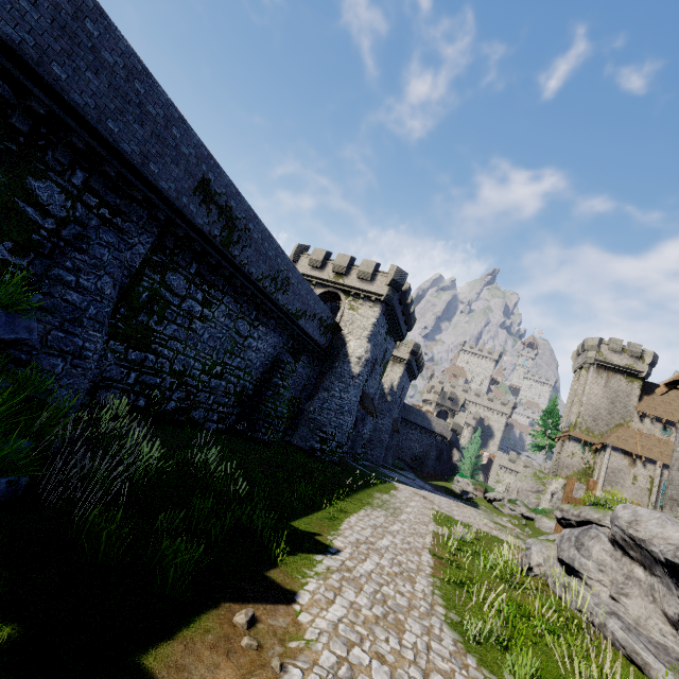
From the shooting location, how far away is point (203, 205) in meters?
13.2

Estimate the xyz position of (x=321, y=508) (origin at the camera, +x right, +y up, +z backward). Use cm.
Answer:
(-63, -607, -1219)

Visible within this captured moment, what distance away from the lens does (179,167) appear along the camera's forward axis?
11.8 m

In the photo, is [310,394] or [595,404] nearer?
[310,394]

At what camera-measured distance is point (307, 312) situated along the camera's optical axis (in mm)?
23031

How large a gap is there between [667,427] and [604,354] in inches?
433

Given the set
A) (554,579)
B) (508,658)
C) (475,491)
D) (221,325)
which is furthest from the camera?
(475,491)

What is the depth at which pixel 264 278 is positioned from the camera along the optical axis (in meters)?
17.9

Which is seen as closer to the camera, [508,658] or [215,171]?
[508,658]

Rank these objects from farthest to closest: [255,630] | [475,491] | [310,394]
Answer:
[475,491], [310,394], [255,630]

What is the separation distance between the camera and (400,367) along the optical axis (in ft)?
156

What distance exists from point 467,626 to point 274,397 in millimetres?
15797

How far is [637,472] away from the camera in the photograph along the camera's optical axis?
131ft

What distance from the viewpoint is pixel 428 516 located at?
743 inches

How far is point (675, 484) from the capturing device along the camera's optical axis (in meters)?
12.8

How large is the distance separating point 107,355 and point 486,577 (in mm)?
14884

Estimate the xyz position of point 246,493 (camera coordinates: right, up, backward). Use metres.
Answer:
(-2.82, -4.69, -10.31)

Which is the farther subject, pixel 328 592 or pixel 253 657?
pixel 328 592

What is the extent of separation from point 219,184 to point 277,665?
14.4 meters

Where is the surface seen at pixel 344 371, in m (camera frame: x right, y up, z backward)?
(0.39, -2.64, -27.75)

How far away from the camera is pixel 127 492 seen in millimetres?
7102

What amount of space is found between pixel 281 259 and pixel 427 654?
16853mm

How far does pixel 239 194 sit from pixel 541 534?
39944mm
